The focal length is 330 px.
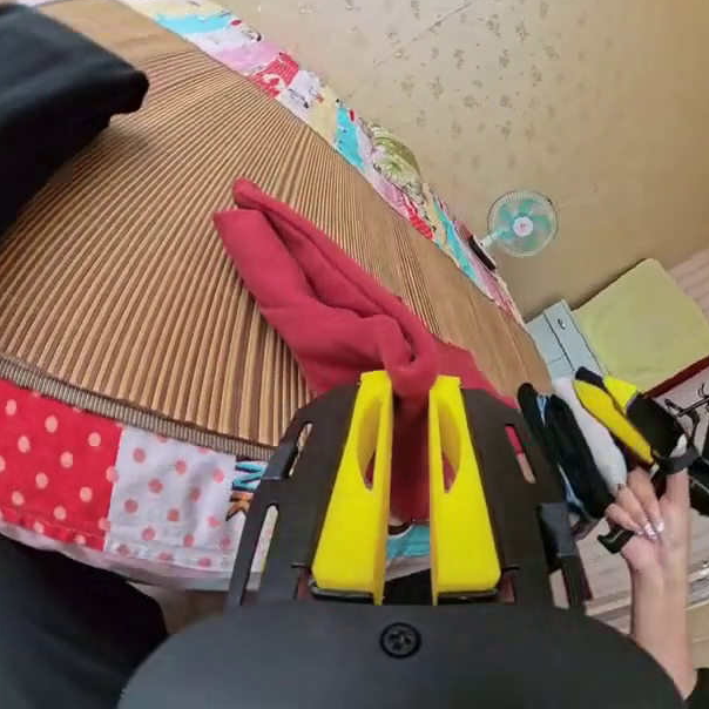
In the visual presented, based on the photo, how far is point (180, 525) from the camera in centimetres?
20.8

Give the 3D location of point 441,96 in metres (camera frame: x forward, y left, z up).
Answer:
(1.395, -0.386, 1.349)

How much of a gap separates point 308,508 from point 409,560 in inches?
13.80

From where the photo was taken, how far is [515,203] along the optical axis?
1.588 metres

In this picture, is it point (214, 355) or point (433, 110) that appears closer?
point (214, 355)

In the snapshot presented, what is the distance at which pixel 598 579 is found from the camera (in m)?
1.718

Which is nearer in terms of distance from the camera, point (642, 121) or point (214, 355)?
point (214, 355)

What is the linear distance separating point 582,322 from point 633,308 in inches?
18.01

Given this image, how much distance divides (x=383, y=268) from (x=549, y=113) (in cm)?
170.2

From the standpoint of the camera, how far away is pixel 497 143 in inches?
61.59

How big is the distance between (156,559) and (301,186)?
2.046 ft

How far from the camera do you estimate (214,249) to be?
354mm

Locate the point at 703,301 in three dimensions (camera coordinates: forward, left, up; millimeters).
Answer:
(1832, -3015, 567)

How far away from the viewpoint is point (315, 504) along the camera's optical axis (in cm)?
7.5

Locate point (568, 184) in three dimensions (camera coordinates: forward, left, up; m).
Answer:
(1.698, -1.324, 1.141)

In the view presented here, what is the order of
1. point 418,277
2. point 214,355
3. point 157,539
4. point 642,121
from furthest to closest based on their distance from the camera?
point 642,121
point 418,277
point 214,355
point 157,539

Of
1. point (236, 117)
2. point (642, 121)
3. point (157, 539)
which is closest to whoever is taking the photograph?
point (157, 539)

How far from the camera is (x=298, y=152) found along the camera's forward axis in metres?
0.692

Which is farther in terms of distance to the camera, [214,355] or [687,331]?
[687,331]

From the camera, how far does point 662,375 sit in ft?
5.694

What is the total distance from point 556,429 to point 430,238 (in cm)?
77.7

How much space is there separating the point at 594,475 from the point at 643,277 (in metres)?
2.495

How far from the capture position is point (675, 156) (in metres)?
1.362
